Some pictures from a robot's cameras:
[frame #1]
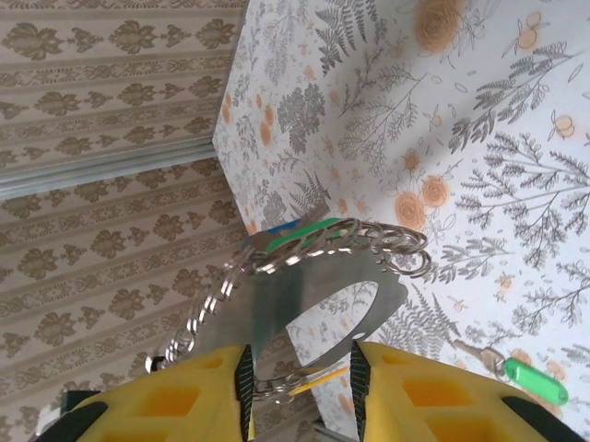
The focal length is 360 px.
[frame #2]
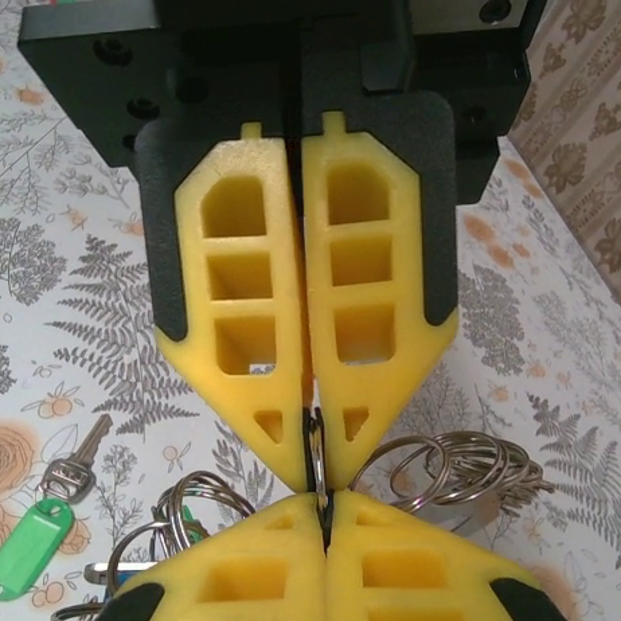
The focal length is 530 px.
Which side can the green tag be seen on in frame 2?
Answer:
left
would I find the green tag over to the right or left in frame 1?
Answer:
right
